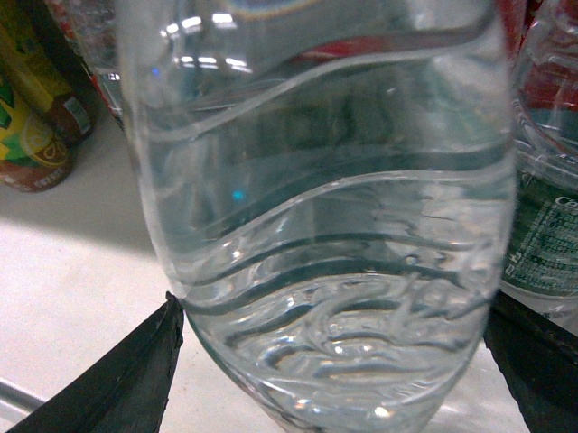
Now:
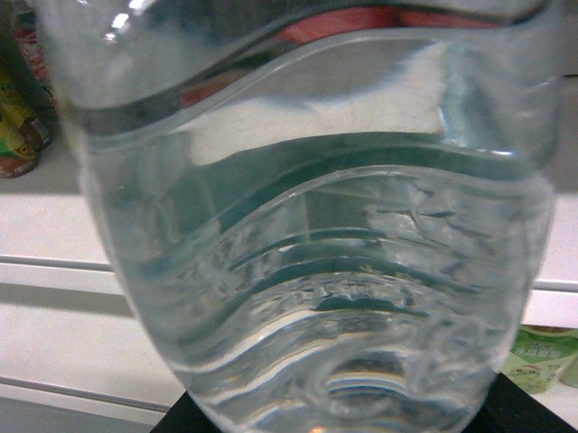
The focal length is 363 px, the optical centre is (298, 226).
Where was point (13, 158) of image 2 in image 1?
[32, 166]
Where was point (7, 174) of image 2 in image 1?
[25, 189]
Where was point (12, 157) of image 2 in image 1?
[31, 165]
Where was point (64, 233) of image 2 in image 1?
[102, 341]
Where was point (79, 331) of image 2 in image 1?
hidden
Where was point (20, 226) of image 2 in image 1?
[32, 304]
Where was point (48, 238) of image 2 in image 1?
[73, 349]
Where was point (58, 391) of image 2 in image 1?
out of view
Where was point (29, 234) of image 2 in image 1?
[44, 328]
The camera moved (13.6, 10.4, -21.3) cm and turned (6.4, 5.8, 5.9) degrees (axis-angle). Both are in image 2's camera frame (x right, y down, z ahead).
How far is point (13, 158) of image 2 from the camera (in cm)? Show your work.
In image 1: (32, 166)
Lens distortion: small
With the camera's turn undone = (32, 166) rotated by (-6.4, -5.8, -5.9) degrees = (-30, 235)
Parallax in y = 235 - 158 = 77 px
Pixels from centre = 235 - 226 = 9 px
Depth = (focal length * move down - pixels from centre * move ahead) / parallax = (363 * 10.4 - 9 * (-21.3)) / 77 = (3775.2 - (-191.7)) / 77 = 3966.9 / 77 = 51.5 cm
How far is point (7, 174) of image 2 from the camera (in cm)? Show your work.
In image 1: (25, 189)
Lens distortion: small
With the camera's turn undone = (25, 189) rotated by (-6.4, -5.8, -5.9) degrees = (-38, 261)
Parallax in y = 261 - 174 = 87 px
Pixels from centre = 261 - 226 = 35 px
Depth = (focal length * move down - pixels from centre * move ahead) / parallax = (363 * 10.4 - 35 * (-21.3)) / 87 = (3775.2 - (-745.5)) / 87 = 4520.7 / 87 = 52.0 cm
